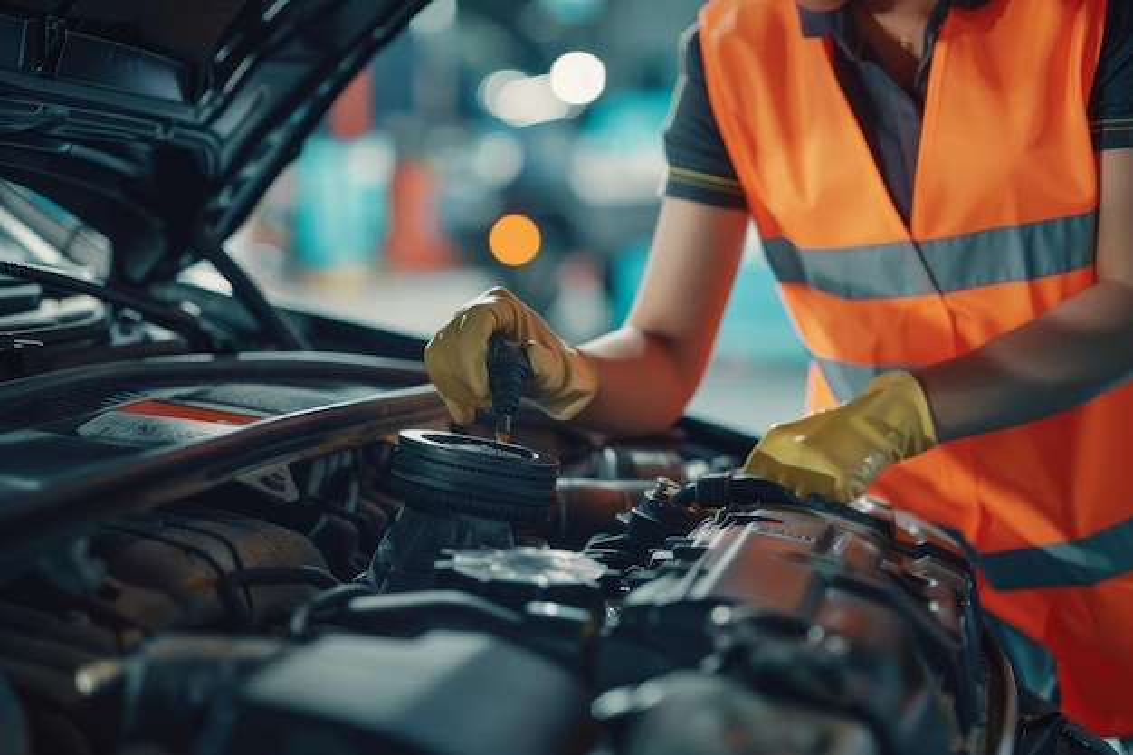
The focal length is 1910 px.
**Question:** What is the depth value of the yellow rubber glove at (x=847, y=440)? (Unit: m) Round it.
**Answer:** 1.7

